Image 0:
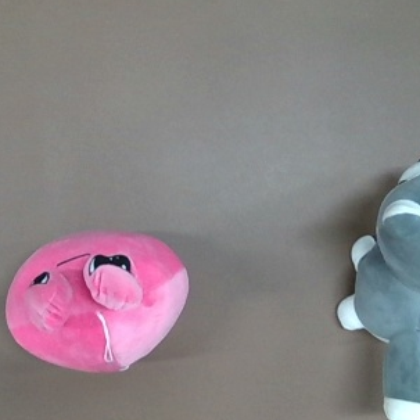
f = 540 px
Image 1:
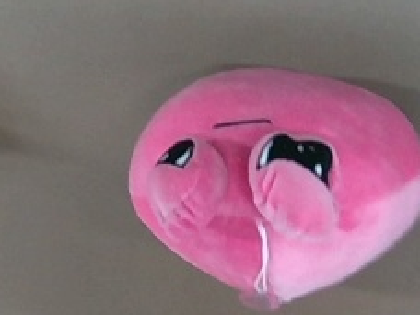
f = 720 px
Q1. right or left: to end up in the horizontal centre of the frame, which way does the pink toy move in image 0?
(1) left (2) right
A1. 2

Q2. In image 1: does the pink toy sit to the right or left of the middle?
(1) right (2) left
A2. 1

